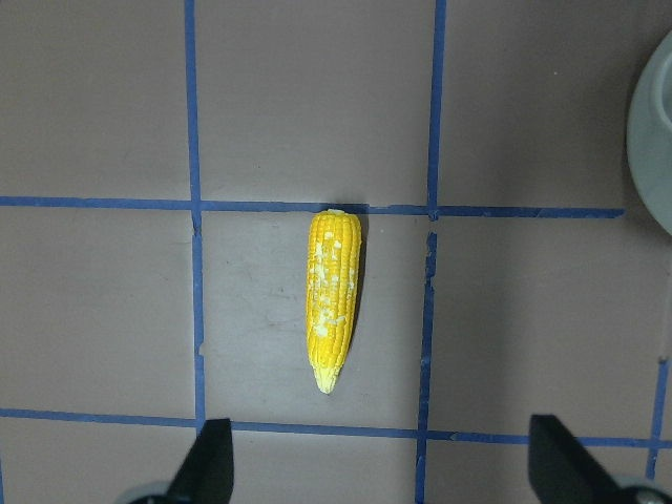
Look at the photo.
how do i move the hand so it points straight at the corn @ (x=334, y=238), left/right and up/down
In meters, please. Just the number. Use signs: + is right and down.
(-0.017, -0.041)

How far does the corn lie from the point of view of this shot in meters? Just the number.
0.444

